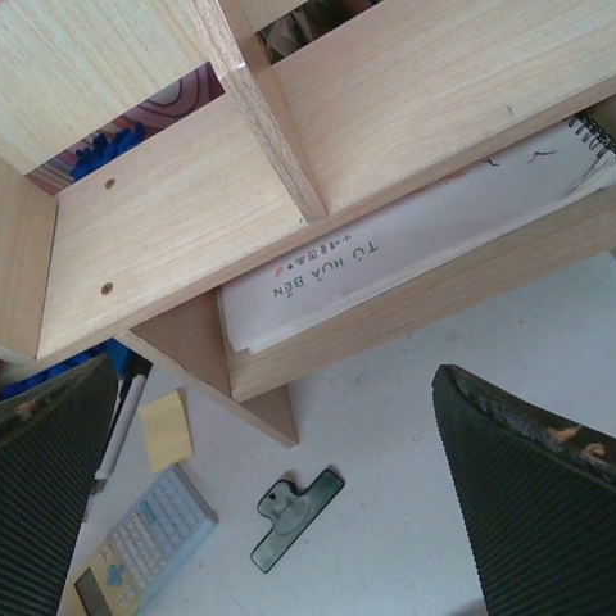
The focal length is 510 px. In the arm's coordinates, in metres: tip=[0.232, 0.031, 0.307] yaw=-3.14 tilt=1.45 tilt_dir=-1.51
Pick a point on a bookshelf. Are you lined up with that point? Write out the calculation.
Bookshelf: pixel (411, 93)
Where the gripper would land, going straight down: (456, 532)
Error right in the picture ≈ 0.048 m (measured in the arm's xy plane; from this camera angle, the point appears left of the landing spot)
Error up in the picture ≈ 0.171 m
Picture right, in the arm's axes = (cos(yaw), sin(yaw)) = (cos(-3.14), sin(-3.14)) = (-1.000, -0.002)
Picture up, in the arm's axes = (-sin(yaw), cos(yaw)) = (0.002, -1.000)
Move = error right × picture right + error up × picture up = 0.048 × (-1.000, -0.002) + 0.171 × (0.002, -1.000) = (-0.048, -0.171) m
Goal = tip + move = (0.232, 0.031) + (-0.048, -0.171) = (0.184, -0.140) m
Distance to move = √((-0.048)² + (-0.171)²) = 0.178 m
Lined up (within 0.02 m)? 0.178 ≥ 0.02, so no
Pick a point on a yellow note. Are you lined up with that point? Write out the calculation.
Yellow note: pixel (162, 416)
Where the gripper would land, going straight down: (456, 532)
Error right in the picture ≈ -0.286 m
Error up in the picture ≈ 0.130 m
Picture right, in the arm's axes = (cos(yaw), sin(yaw)) = (cos(-3.14), sin(-3.14)) = (-1.000, -0.002)
Picture up, in the arm's axes = (-sin(yaw), cos(yaw)) = (0.002, -1.000)
Move = error right × picture right + error up × picture up = -0.286 × (-1.000, -0.002) + 0.130 × (0.002, -1.000) = (0.286, -0.129) m
Goal = tip + move = (0.232, 0.031) + (0.286, -0.129) = (0.518, -0.098) m
Distance to move = √(0.286² + (-0.129)²) = 0.314 m
Lined up (within 0.02 m)? 0.314 ≥ 0.02, so no
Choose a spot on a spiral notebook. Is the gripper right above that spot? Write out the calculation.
Spiral notebook: pixel (565, 163)
Where the gripper would land, going straight down: (456, 532)
Error right in the picture ≈ 0.124 m
Error up in the picture ≈ 0.192 m
Picture right, in the arm's axes = (cos(yaw), sin(yaw)) = (cos(-3.14), sin(-3.14)) = (-1.000, -0.002)
Picture up, in the arm's axes = (-sin(yaw), cos(yaw)) = (0.002, -1.000)
Move = error right × picture right + error up × picture up = 0.124 × (-1.000, -0.002) + 0.192 × (0.002, -1.000) = (-0.124, -0.192) m
Goal = tip + move = (0.232, 0.031) + (-0.124, -0.192) = (0.108, -0.161) m
Distance to move = √((-0.124)² + (-0.192)²) = 0.229 m
Lined up (within 0.02 m)? 0.229 ≥ 0.02, so no
